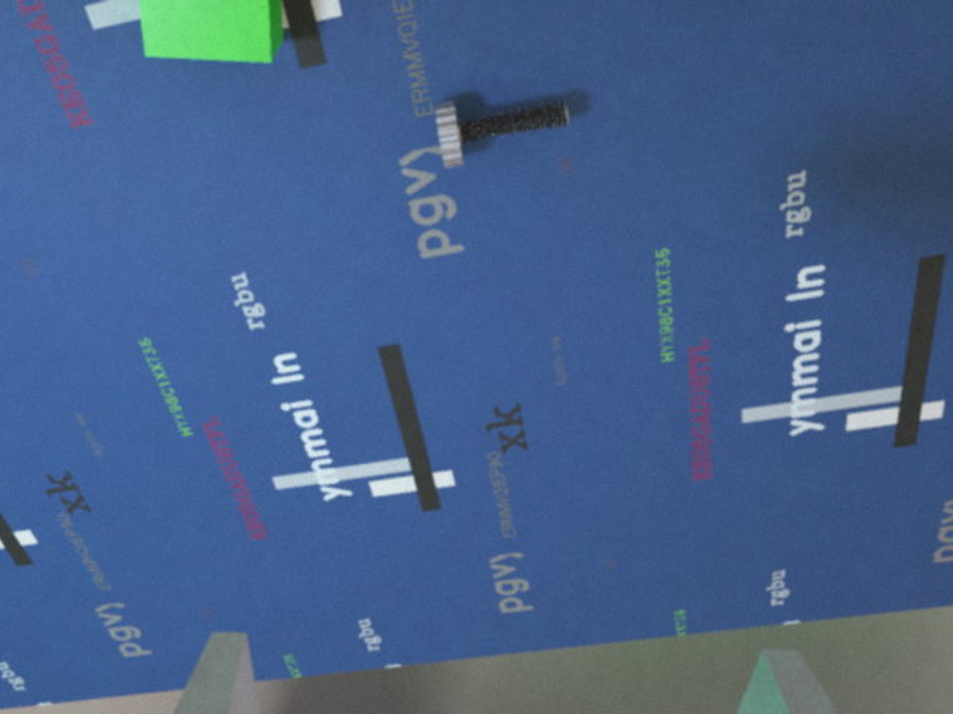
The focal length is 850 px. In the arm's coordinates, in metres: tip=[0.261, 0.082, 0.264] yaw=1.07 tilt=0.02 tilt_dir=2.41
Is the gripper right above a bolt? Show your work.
Bolt: pixel (492, 127)
Where the gripper would land: (458, 157)
Offset right in the picture ≈ 0.009 m
Offset up in the picture ≈ 0.015 m
Picture right, in the arm's axes = (cos(yaw), sin(yaw)) = (cos(1.07), sin(1.07)) = (0.480, 0.877)
Picture up, in the arm's axes = (-sin(yaw), cos(yaw)) = (-0.877, 0.480)
Move = offset right × picture right + offset up × picture up = 0.009 × (0.480, 0.877) + 0.015 × (-0.877, 0.480) = (-0.009, 0.015) m
Target = tip + move = (0.261, 0.082) + (-0.009, 0.015) = (0.252, 0.097) m
Length of the move = √((-0.009)² + 0.015²) = 0.017 m
Lined up (within 0.02 m)? 0.017 < 0.02, so yes
